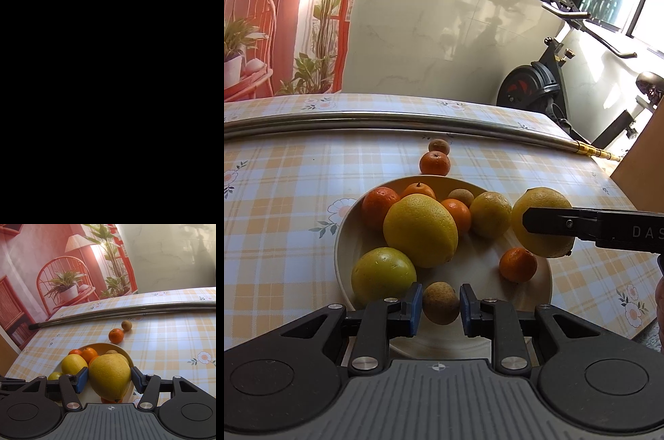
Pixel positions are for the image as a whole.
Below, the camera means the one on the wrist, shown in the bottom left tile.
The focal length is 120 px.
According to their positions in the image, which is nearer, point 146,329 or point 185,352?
point 185,352

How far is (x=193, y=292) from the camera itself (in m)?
0.373

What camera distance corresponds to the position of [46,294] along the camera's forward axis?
0.746 meters

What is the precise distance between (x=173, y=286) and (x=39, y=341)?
141.8 centimetres

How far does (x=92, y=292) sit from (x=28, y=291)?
0.503 metres

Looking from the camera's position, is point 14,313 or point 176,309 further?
point 14,313

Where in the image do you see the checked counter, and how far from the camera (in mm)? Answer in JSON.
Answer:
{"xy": [174, 340], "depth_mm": 248}

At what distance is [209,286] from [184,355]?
145.0 cm

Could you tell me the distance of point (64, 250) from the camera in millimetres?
710

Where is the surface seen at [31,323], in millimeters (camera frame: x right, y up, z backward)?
(-513, 67, -724)

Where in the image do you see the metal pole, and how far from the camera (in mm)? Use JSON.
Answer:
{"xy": [132, 310], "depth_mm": 369}

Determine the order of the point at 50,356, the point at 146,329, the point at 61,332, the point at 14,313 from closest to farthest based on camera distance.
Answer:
the point at 146,329
the point at 50,356
the point at 61,332
the point at 14,313

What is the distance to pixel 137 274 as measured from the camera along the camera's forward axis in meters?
1.273

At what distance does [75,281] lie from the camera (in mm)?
845

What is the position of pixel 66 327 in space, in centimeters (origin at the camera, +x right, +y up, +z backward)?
(-17.0, 1.9, -48.4)

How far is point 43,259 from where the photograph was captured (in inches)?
25.35

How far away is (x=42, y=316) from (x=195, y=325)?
850 mm

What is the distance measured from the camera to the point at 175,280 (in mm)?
1181

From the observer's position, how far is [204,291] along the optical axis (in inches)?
14.06
